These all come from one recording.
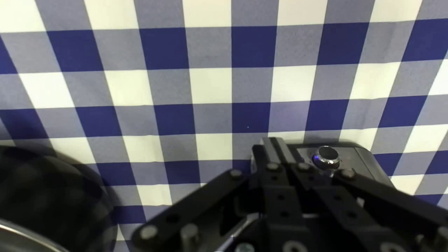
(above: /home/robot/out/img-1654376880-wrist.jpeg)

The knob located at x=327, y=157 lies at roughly 260 millimeters from the camera.
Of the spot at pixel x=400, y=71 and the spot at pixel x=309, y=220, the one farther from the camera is the spot at pixel x=400, y=71.
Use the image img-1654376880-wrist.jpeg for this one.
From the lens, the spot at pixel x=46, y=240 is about 237 millimeters away.
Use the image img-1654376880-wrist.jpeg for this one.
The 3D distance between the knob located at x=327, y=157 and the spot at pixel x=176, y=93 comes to 174 millimeters.
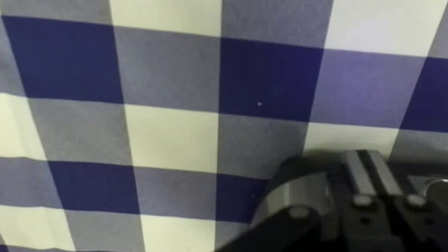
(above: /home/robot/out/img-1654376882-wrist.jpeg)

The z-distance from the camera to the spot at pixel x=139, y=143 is 236 millimeters.
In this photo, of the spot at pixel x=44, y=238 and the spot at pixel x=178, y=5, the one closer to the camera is the spot at pixel x=178, y=5.
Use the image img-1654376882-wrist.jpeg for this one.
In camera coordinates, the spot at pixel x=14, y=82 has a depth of 219 millimeters.
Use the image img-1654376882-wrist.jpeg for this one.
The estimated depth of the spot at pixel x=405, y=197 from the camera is 127 millimeters.
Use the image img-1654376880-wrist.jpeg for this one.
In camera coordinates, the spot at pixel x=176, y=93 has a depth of 285 millimeters.
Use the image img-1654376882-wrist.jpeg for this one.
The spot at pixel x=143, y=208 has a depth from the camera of 268 millimeters.
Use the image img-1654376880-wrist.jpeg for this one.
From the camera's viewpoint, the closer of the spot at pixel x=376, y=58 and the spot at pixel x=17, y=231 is the spot at pixel x=17, y=231.
